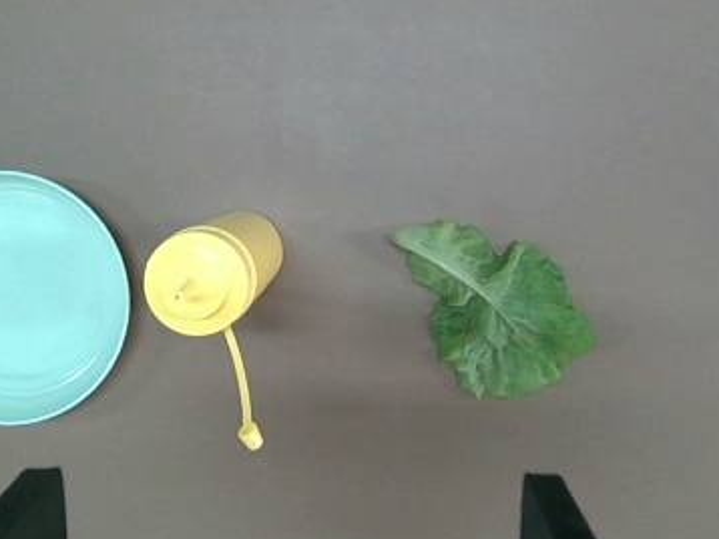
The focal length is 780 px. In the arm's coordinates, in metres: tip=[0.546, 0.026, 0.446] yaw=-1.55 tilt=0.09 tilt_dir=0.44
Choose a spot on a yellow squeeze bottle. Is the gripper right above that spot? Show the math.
Yellow squeeze bottle: at (201, 278)
Where the gripper would land: (355, 268)
Error right in the picture: about -0.084 m
Error up in the picture: about 0.012 m
Picture right, in the arm's axes = (cos(yaw), sin(yaw)) = (cos(-1.55), sin(-1.55)) = (0.021, -1.000)
Picture up, in the arm's axes = (-sin(yaw), cos(yaw)) = (1.000, 0.021)
Move = error right * picture right + error up * picture up = -0.084 * (0.021, -1.000) + 0.012 * (1.000, 0.021) = (0.010, 0.084) m
Target = tip + move = (0.546, 0.026) + (0.010, 0.084) = (0.556, 0.110) m
Length of the move = sqrt(0.010^2 + 0.084^2) = 0.085 m
Lined up (within 0.02 m)? 0.085 >= 0.02, so no
